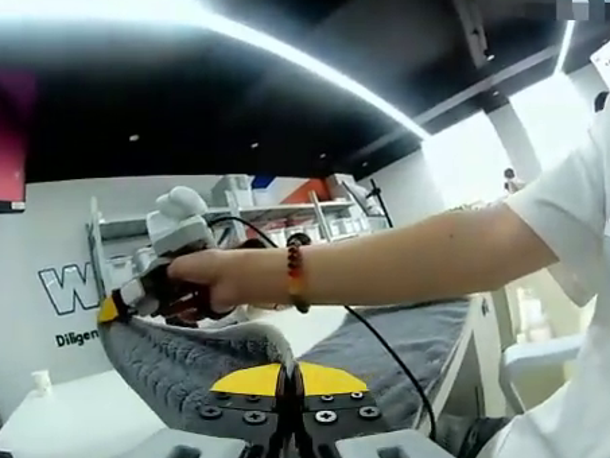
Please tell me the depth of the spot at (375, 26) as seen from the camera. Use a full sentence. From the lens, the spot at (375, 26) is about 2359 mm away.
Which is further off, the spot at (186, 309) or the spot at (259, 131)? Use a full sentence. As for the spot at (186, 309) and the spot at (259, 131), the farther away is the spot at (259, 131).
does the camera sit more than 500 mm from the spot at (167, 253)
Return a boolean. false
